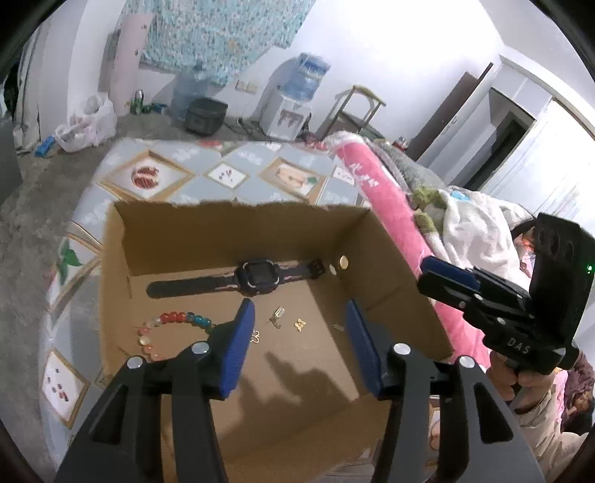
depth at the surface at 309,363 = 239 millimeters.
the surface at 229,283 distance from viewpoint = 247 millimeters.
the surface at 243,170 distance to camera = 401 millimeters.
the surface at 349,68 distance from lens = 1337 millimeters.
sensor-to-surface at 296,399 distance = 204 millimeters.
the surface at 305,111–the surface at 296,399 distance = 1716 millimeters.
